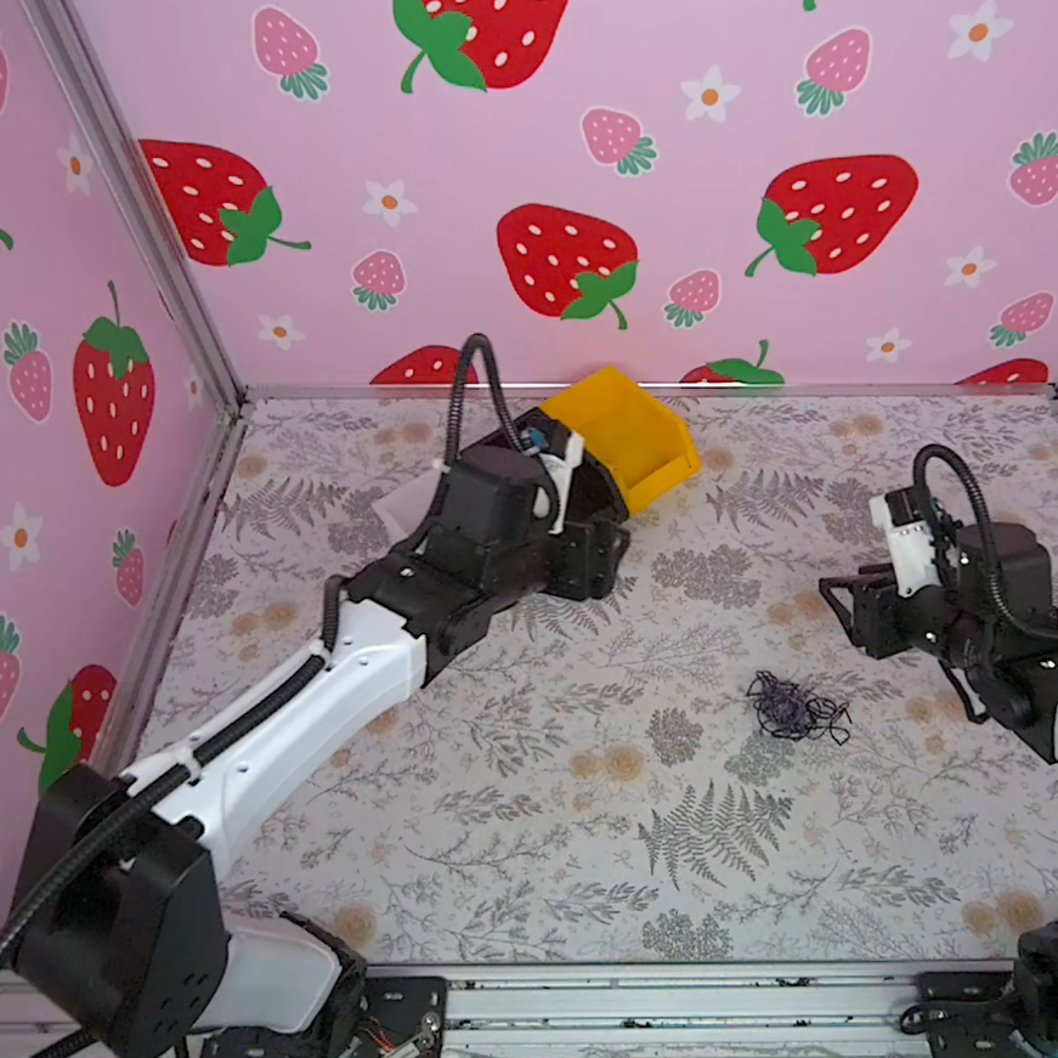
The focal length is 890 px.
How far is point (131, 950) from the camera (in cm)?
40.7
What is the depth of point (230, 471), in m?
1.16
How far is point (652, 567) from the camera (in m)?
1.05
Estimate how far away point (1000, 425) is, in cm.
120.5
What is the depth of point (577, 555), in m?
0.73
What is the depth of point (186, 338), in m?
1.16
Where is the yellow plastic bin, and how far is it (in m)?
(650, 446), 1.104 m
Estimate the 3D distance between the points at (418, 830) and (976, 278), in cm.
92.6
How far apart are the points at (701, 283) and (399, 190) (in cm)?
39.0
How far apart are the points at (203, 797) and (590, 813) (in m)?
0.50
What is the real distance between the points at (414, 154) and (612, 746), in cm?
68.8
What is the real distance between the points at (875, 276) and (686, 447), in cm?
32.7
